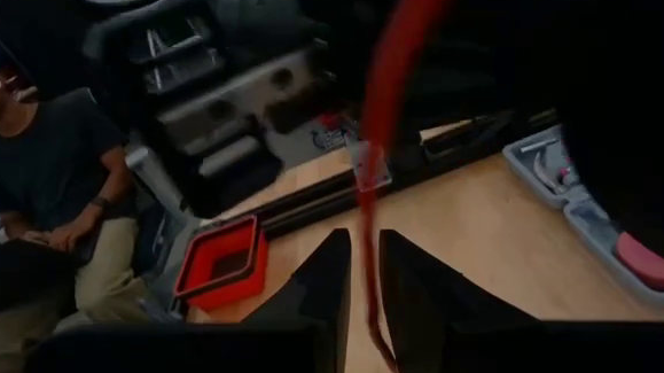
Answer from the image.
Q: Which is nearest the camera out of pixel [516, 248] and pixel [31, 9]?
A: Pixel [516, 248] is in front.
Q: How far does the camera sit from pixel [197, 273]? Report lengths in cm.
A: Its depth is about 52.6 centimeters.
Q: closest to cam between pixel [572, 236] and pixel [651, 303]?
A: Pixel [651, 303] is nearer.
Q: Which one is closer up, pixel [40, 44] or pixel [485, 171]?
A: Pixel [485, 171] is closer.
Q: dist pixel [197, 273] to pixel [651, 303]? Report lengths in cm.
A: It's about 50.7 centimeters.
Q: How far would I have to move to get from pixel [485, 171] to pixel [516, 248] in a straight line? Report lengths in cm.
A: I'd say 13.7 centimeters.
Q: how far apart pixel [31, 9] and pixel [40, 44]
Report lengths in cm.
A: Around 31.5 centimeters, point to point.
